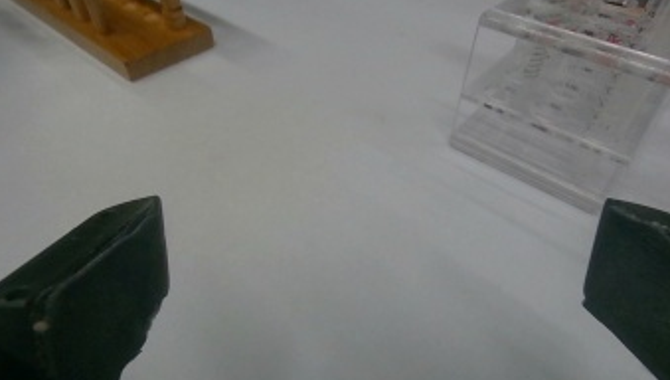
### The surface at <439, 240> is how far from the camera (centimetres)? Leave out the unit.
18.8

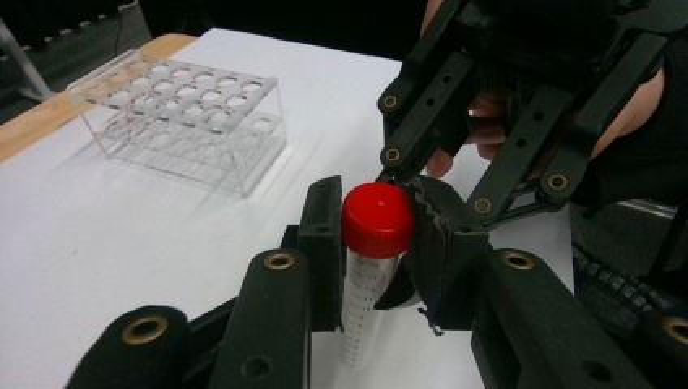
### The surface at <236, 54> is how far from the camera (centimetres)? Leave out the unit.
48.4

